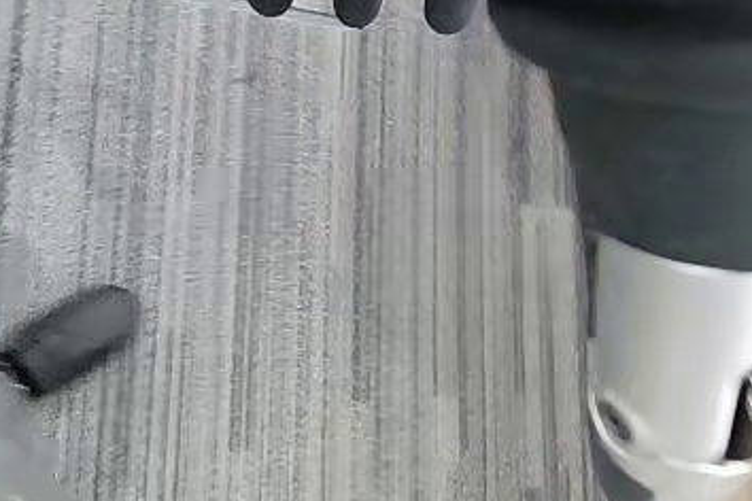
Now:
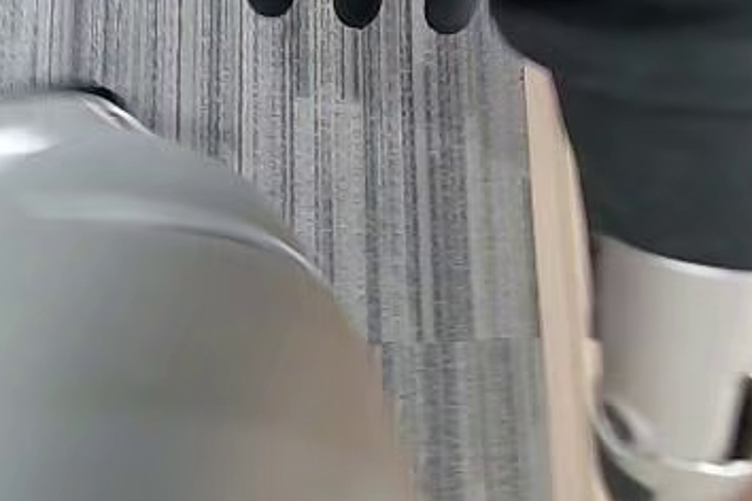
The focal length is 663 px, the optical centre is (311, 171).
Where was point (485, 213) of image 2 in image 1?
hidden
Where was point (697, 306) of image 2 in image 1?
on the gripper
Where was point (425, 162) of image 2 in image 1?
hidden
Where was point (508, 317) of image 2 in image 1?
hidden
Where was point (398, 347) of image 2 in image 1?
hidden
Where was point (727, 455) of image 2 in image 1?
on the gripper
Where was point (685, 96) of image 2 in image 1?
on the gripper
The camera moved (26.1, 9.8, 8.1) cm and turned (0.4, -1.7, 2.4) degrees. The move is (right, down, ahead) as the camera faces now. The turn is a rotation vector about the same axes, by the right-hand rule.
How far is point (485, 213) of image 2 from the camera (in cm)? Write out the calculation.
Match in image 1: hidden, so can't triangulate
Estimated depth ≈ 64.6 cm
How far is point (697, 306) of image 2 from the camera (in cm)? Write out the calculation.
Match in image 1: it moves with the camera, so can't triangulate
Estimated depth ≈ 5.9 cm
